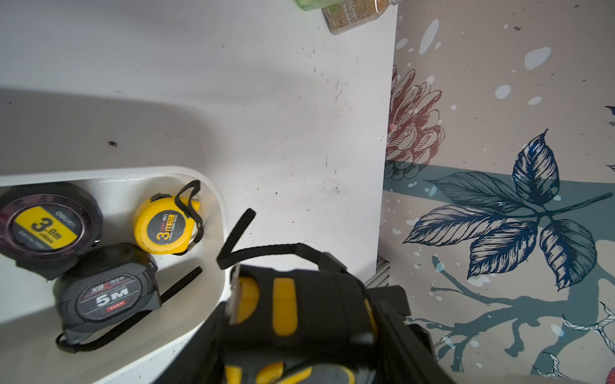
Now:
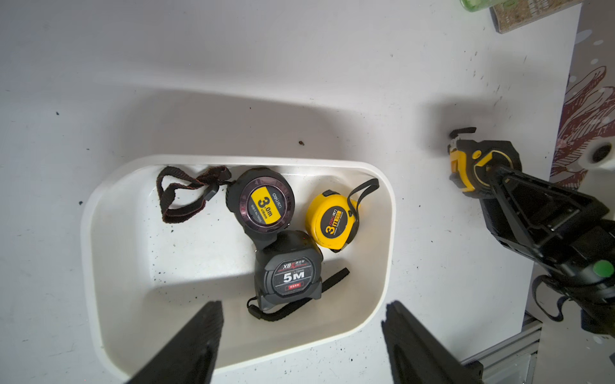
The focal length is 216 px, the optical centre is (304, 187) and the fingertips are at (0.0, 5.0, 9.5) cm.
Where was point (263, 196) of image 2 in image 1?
[39, 218]
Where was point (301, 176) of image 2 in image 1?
[119, 181]
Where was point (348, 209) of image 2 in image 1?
[181, 211]
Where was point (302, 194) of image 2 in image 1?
[125, 201]
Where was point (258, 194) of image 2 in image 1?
[29, 217]
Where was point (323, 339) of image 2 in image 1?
[165, 345]
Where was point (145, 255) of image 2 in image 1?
out of view
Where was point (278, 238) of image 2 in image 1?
[82, 260]
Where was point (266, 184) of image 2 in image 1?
[40, 203]
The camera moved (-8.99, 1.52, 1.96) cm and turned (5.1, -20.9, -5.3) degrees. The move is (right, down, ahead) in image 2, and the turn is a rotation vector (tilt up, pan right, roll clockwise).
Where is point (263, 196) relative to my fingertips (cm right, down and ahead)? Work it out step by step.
In image 1: (39, 218)
Lens distortion: small
Without the rotation = (39, 218) rotated by (-5.1, 20.9, 5.3) degrees = (176, 212)
Parallax in x = 176 - 263 = -87 px
Pixels from centre = 176 - 304 = -128 px
Depth = (focal length * move right - pixels from centre * move ahead) / parallax = (216 * (-8.99) - (-128) * 1.96) / (-87) = (-1941.84 - (-250.88)) / (-87) = -1690.96 / (-87) = 19.4 cm
Right of the camera = (x - centre x) * depth / focal length = (263 - 304) * 19.4 / 216 = -3.7 cm
Down from the camera = (y - centre y) * depth / focal length = (196 - 187) * 19.4 / 216 = 0.8 cm
Offset = (right, down, depth) - fingertips = (-3.7, 0.8, 19.4) - (0.0, 5.0, 9.5) = (-3.7, -4.2, 9.9) cm
Between the fingers? no
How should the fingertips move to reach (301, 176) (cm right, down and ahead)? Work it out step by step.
In image 1: (119, 181)
Lens distortion: small
Without the rotation = (119, 181) rotated by (-5.1, 20.9, 5.3) degrees = (227, 189)
Parallax in x = 227 - 301 = -74 px
Pixels from centre = 227 - 304 = -77 px
Depth = (focal length * move right - pixels from centre * move ahead) / parallax = (216 * (-8.99) - (-77) * 1.96) / (-74) = (-1941.84 - (-150.92)) / (-74) = -1790.92 / (-74) = 24.2 cm
Right of the camera = (x - centre x) * depth / focal length = (301 - 304) * 24.2 / 216 = -0.3 cm
Down from the camera = (y - centre y) * depth / focal length = (176 - 187) * 24.2 / 216 = -1.2 cm
Offset = (right, down, depth) - fingertips = (-0.3, -1.2, 24.2) - (0.0, 5.0, 9.5) = (-0.3, -6.2, 14.7) cm
Between the fingers? no
